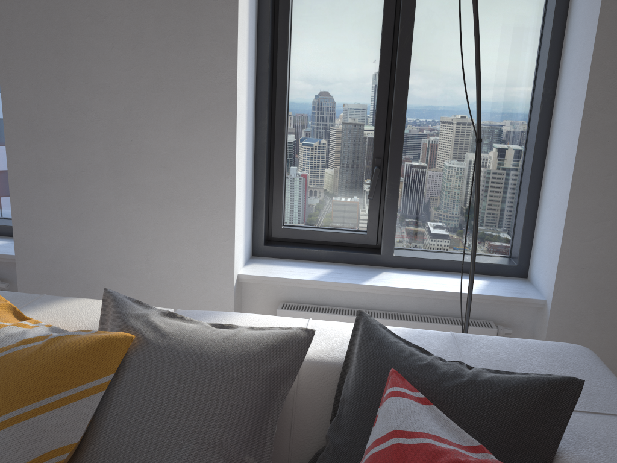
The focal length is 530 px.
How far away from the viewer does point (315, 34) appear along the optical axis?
8.05 ft

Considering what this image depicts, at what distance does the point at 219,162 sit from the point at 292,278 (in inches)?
22.9

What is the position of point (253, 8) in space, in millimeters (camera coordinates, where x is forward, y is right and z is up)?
(2272, -232, 949)

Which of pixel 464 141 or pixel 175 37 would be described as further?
pixel 464 141

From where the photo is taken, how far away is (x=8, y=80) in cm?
220

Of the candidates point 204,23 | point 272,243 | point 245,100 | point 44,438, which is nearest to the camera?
point 44,438

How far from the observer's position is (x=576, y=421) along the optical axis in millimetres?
1119

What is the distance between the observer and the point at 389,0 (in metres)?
2.34

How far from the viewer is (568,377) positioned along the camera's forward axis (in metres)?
1.05

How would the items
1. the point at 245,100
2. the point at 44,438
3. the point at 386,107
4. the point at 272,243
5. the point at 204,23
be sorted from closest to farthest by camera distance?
the point at 44,438
the point at 204,23
the point at 245,100
the point at 386,107
the point at 272,243

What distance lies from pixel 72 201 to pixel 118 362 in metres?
1.31

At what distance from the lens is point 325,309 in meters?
2.37

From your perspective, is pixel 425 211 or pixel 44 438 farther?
pixel 425 211

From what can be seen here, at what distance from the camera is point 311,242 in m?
2.66

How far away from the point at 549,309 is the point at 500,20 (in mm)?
1265

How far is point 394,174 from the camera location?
7.99 ft

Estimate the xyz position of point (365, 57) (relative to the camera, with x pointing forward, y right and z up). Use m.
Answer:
(2.45, 0.26, 0.80)

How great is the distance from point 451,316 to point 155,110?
1.53 m

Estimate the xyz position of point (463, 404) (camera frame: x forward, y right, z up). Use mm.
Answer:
(1047, 303, -340)

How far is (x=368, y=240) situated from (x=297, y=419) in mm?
1386

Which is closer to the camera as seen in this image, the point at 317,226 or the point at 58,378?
the point at 58,378

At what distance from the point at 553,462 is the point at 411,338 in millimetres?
511

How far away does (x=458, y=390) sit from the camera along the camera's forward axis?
42.0 inches
